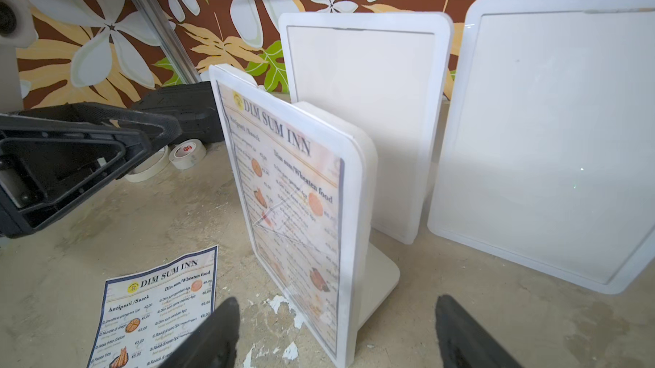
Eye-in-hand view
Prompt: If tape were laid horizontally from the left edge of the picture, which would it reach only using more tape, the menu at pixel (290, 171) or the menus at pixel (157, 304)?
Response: the menu

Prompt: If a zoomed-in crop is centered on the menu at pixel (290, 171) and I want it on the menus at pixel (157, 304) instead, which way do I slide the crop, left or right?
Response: left

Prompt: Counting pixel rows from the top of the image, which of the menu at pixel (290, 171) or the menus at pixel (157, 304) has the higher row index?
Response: the menus

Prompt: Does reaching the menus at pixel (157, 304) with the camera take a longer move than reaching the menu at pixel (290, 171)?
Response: yes

